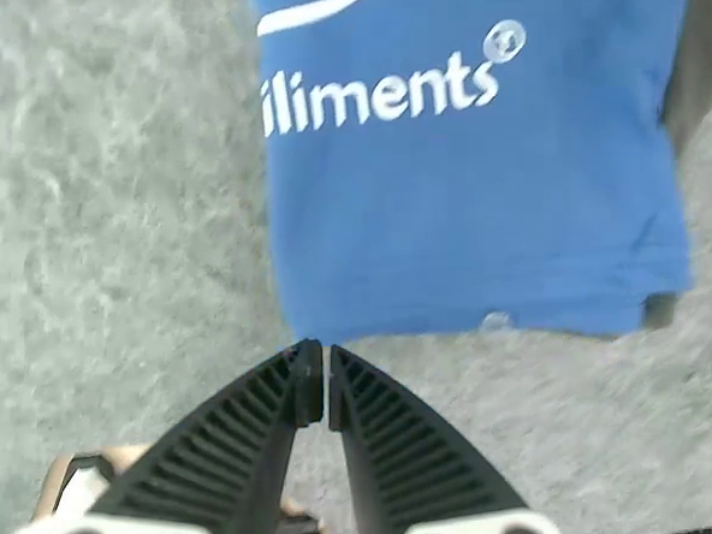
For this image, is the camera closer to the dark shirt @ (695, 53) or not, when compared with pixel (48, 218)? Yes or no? Yes
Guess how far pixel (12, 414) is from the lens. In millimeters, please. About 255 mm
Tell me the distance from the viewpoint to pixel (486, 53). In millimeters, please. About 190 mm
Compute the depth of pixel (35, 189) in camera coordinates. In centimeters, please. About 22.5 cm
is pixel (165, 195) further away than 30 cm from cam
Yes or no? No
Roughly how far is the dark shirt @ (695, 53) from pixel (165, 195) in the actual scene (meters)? About 0.208 m
